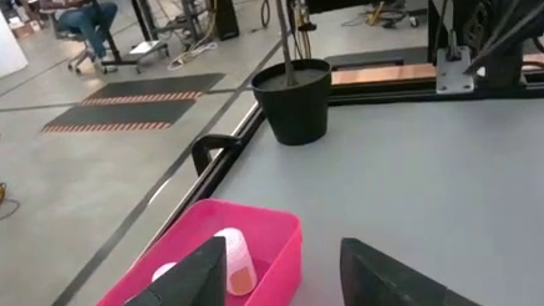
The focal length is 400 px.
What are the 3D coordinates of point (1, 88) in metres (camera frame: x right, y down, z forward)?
(-3.070, -0.731, 4.431)

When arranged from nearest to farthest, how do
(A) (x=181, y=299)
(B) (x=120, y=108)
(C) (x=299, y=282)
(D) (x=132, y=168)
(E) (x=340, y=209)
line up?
(A) (x=181, y=299)
(C) (x=299, y=282)
(E) (x=340, y=209)
(D) (x=132, y=168)
(B) (x=120, y=108)

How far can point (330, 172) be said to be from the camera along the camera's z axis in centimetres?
53.5

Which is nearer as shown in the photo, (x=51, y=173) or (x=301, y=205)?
(x=301, y=205)

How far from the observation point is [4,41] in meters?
4.423

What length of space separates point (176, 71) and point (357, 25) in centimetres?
172.3

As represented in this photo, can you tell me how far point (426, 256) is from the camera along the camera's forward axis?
15.06 inches

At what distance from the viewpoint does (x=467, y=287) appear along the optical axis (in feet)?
1.130

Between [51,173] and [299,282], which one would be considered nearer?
[299,282]

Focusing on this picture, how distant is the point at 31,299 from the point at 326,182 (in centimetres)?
164.6

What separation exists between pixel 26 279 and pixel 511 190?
195.0 centimetres

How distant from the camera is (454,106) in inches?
24.04

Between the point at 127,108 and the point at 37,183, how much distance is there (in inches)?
40.78

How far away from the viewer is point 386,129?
0.596 m

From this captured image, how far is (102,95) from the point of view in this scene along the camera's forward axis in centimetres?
372.1

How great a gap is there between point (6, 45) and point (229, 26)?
253.5 centimetres

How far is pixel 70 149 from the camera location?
285.0cm

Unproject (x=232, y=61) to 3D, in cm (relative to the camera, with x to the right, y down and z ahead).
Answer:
(-37.2, -83.1, 374.7)

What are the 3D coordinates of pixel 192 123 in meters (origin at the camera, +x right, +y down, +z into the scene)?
(-0.556, -0.199, 2.790)

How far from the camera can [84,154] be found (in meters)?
2.745

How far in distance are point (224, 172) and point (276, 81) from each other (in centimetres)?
15.8

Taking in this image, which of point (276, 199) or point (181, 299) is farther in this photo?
point (276, 199)

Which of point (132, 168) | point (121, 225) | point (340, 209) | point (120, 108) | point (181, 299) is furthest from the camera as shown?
point (120, 108)
